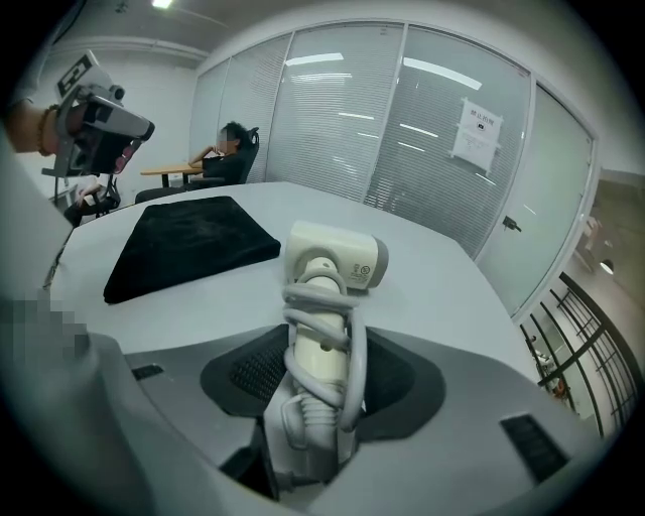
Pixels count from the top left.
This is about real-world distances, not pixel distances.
The point at column 291, row 133 and the point at column 304, row 171 are 407 mm apart.
The camera sees the point at column 263, row 230 at a depth of 260 mm.
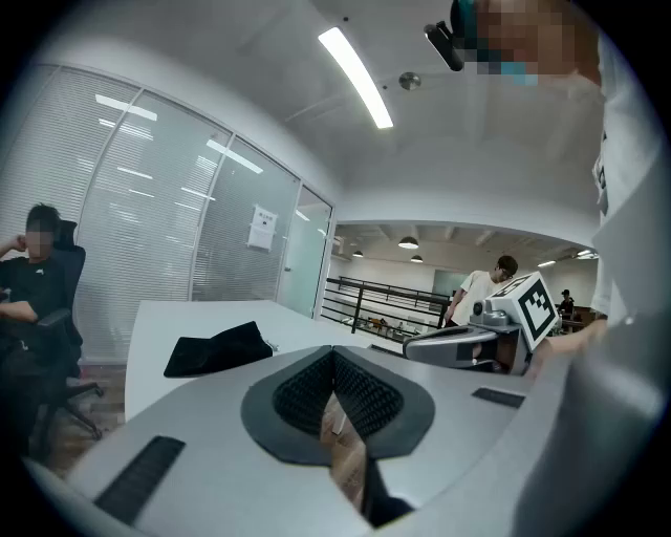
The point at column 214, row 296 and the point at column 294, row 137 are 2374 mm apart.
The camera sees the point at column 344, row 342 at a depth of 770 mm.
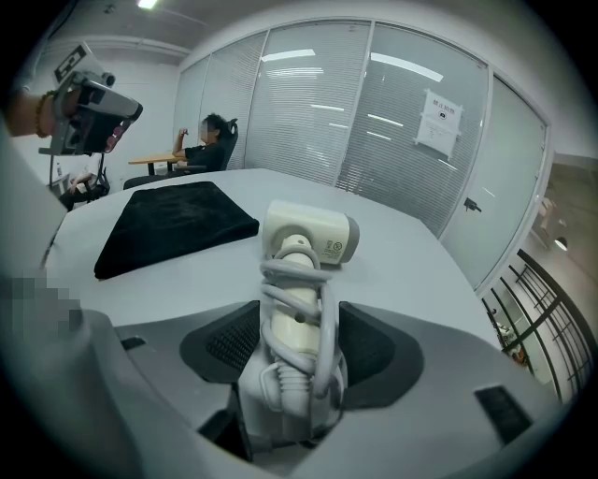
The point at column 350, row 127 and the point at column 391, row 167 are 458 mm apart.
The camera sees the point at column 391, row 167 at a depth of 968 mm.
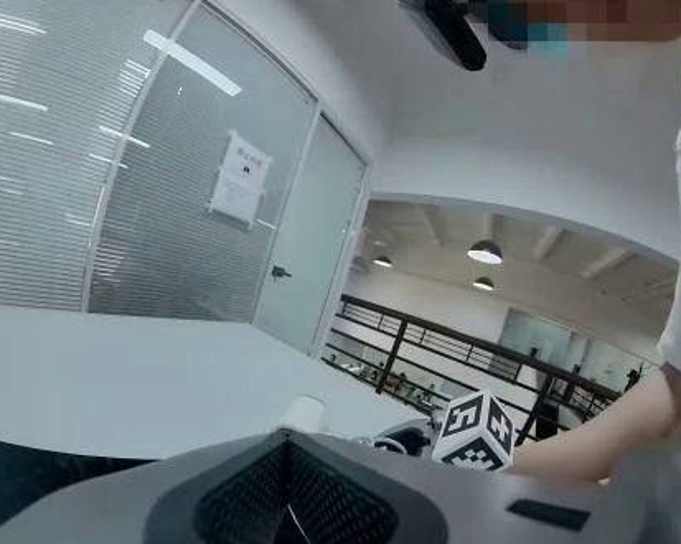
The point at column 238, row 98 and the point at column 175, row 436 are 1655 mm apart.
The camera sees the point at column 175, row 436 at a depth of 242 mm.
